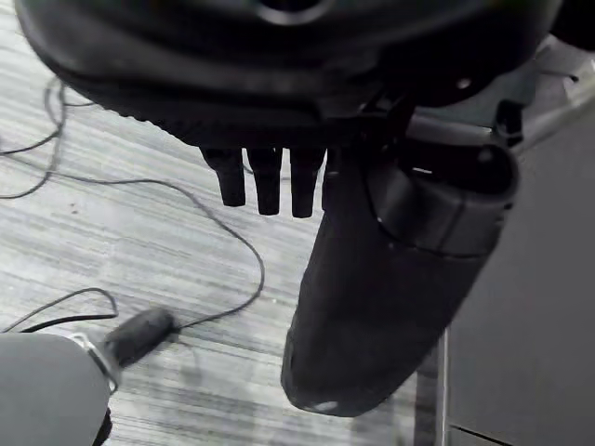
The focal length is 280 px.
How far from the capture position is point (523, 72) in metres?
0.104

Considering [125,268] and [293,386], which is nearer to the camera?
[293,386]

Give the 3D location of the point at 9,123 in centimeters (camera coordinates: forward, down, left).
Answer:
(60.2, -23.6, 65.3)

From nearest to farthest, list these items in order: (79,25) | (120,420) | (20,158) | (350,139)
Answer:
(79,25) < (350,139) < (120,420) < (20,158)

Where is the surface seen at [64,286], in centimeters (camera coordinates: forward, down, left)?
(53.8, 10.3, 46.9)

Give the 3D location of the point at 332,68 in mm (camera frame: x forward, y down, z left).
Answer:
(46, -27, -3)

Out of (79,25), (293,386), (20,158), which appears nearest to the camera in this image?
(79,25)

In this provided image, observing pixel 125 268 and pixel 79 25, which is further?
pixel 125 268

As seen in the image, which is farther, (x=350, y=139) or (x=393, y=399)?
(x=393, y=399)

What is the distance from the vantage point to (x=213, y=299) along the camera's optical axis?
60.7cm

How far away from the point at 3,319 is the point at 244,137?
2.306ft

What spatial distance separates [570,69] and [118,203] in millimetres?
726

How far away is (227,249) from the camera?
65.1cm

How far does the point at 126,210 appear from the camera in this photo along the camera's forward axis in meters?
0.615

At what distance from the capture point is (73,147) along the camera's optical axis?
2.056ft

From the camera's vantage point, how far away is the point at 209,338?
58.2cm

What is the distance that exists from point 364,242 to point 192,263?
0.623m

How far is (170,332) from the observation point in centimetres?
56.6

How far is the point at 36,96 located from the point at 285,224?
2.094 ft

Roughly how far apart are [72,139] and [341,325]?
80.9cm

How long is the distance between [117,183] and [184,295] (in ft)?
0.962

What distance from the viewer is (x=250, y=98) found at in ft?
0.167

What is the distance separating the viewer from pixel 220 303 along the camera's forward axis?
24.00 inches
